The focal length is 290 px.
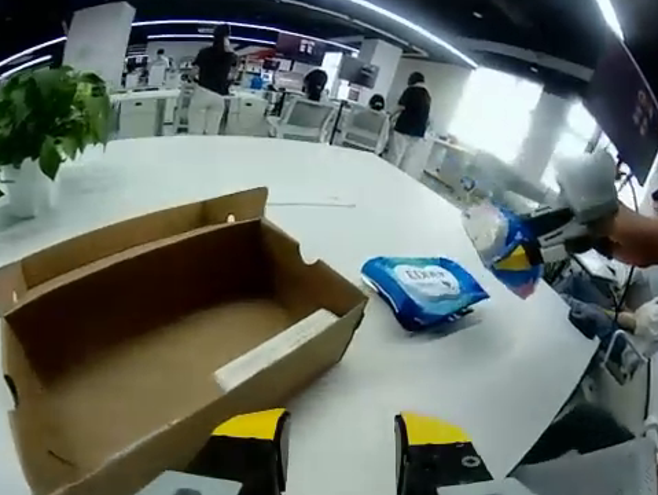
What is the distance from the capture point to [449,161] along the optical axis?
12.921ft

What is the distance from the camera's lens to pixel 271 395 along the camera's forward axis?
19.2 centimetres

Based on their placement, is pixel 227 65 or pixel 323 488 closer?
pixel 323 488

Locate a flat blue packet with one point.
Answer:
(423,289)

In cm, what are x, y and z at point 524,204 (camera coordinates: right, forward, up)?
(143.0, 178.1, 36.1)

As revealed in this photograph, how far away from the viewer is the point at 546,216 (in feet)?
0.978

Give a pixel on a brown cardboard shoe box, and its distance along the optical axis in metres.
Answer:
(150, 336), 0.242 metres

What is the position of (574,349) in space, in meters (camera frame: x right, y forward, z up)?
(0.491, 0.395, -0.189)

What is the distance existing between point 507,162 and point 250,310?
4.549m

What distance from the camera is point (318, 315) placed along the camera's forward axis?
0.241 meters

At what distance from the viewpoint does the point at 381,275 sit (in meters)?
0.368

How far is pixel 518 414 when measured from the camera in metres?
0.255

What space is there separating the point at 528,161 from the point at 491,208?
4325 millimetres

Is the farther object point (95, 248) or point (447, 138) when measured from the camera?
point (447, 138)

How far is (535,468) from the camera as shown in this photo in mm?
185

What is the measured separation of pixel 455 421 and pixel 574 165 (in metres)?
0.303

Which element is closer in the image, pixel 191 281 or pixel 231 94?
pixel 191 281

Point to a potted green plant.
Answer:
(26, 128)

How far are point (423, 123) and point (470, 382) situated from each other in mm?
3114

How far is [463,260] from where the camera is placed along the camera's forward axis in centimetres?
56.7
